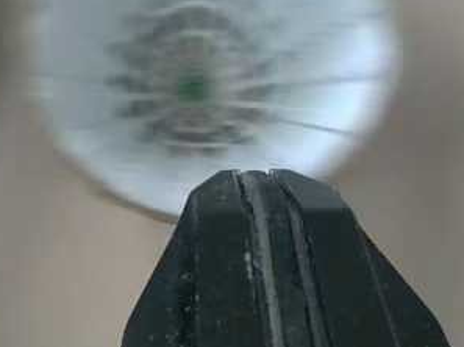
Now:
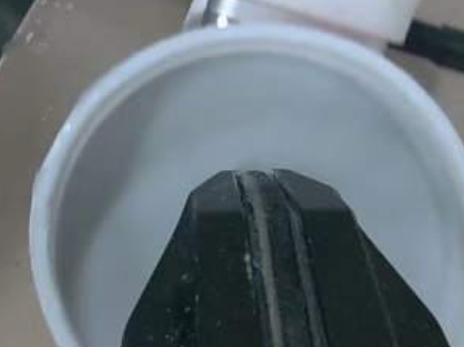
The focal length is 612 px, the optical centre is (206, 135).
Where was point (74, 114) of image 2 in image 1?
moved
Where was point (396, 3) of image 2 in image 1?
moved
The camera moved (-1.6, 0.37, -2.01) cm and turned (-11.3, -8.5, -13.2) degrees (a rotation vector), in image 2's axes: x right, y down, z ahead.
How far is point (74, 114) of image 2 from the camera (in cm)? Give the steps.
Match in image 1: it moved, so can't triangulate
Depth by eye ≈ 8.4 cm
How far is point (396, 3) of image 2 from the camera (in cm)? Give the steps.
Match in image 1: it moved, so can't triangulate
Depth by eye ≈ 13.0 cm
